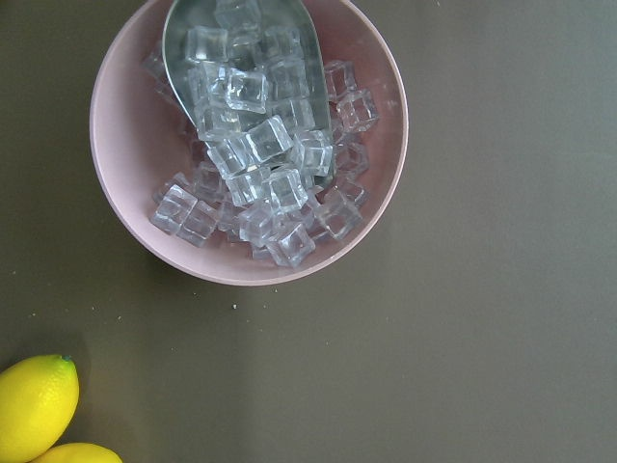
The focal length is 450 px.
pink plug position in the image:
can't see any pink plug
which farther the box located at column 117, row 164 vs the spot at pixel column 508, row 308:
no box in view
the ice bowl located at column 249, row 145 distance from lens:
29 cm
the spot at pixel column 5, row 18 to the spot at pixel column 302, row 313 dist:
36 cm
